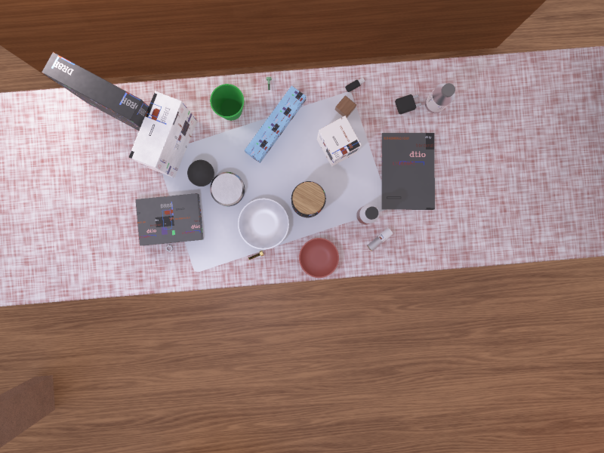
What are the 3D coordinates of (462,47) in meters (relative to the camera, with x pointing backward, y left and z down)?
(-2.454, -0.664, -0.739)

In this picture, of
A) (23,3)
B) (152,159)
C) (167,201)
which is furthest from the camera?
(23,3)

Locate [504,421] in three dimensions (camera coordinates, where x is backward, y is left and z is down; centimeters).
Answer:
(-245.0, -83.8, 80.7)

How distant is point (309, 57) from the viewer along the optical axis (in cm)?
241.7

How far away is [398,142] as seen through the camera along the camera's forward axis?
150.9 centimetres

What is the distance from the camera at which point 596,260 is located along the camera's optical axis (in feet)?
8.115

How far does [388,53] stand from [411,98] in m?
1.035

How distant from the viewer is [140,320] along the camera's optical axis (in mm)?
2441

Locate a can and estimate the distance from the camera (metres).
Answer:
(227, 189), 1.476 metres

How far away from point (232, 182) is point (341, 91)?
1.196ft

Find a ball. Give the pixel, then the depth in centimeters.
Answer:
[201, 173], 144.5 centimeters

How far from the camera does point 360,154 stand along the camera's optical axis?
1518 millimetres

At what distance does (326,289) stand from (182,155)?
1131 mm

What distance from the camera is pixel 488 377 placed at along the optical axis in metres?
2.454

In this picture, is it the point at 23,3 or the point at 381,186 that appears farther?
the point at 23,3

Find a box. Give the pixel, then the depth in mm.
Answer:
(97,91), 1240 mm

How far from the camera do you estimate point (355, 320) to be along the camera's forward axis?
2453 mm

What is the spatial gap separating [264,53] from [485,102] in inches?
42.14

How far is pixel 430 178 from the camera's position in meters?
1.508

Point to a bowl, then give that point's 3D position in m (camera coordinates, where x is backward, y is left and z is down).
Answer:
[263, 223], at (-1.506, 0.099, -0.007)
